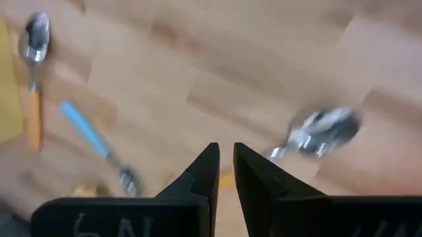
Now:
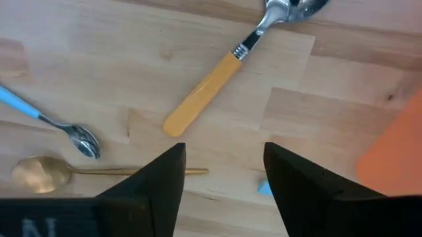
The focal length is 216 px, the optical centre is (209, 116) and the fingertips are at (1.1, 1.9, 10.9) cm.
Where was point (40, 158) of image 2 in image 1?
[95, 184]
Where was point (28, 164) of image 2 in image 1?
[88, 186]
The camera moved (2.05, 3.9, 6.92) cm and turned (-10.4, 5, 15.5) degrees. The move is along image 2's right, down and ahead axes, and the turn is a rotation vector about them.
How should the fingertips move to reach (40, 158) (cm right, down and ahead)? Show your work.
In image 1: (95, 184)
Lens distortion: small
Corrected for the turn = (95, 184) rotated by (10.4, -5, -15.5) degrees = (94, 175)
Shift in x = 94 − 40 = 54 px
Pixels from centre = 94 − 209 = -115 px
Depth = (focal length × move right − pixels from centre × move ahead) / shift = (216 × 2.05 − (-115) × 6.92) / 54 = (442.8 − (-795.8)) / 54 = 1238.6 / 54 = 22.9 cm
Right of the camera ≈ -18.2 cm
Down from the camera ≈ 4.5 cm
From the fingertips = (right, down, depth) − fingertips = (-18.2, 4.5, 22.9) − (1.1, 1.9, 10.9) = (-19.3, 2.6, 12.0) cm
Is that point where the fingertips would close? no
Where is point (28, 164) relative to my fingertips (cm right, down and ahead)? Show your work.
In image 1: (88, 186)
Lens distortion: small
Corrected for the turn = (88, 186) rotated by (10.4, -5, -15.5) degrees = (88, 179)
Shift in x = 88 − 28 = 60 px
Pixels from centre = 88 − 209 = -121 px
Depth = (focal length × move right − pixels from centre × move ahead) / shift = (216 × 2.05 − (-121) × 6.92) / 60 = (442.8 − (-837.32)) / 60 = 1280.12 / 60 = 21.3 cm
Right of the camera ≈ -18.2 cm
Down from the camera ≈ 4.8 cm
From the fingertips = (right, down, depth) − fingertips = (-18.2, 4.8, 21.3) − (1.1, 1.9, 10.9) = (-19.3, 2.9, 10.4) cm
Is that point where the fingertips would close? no
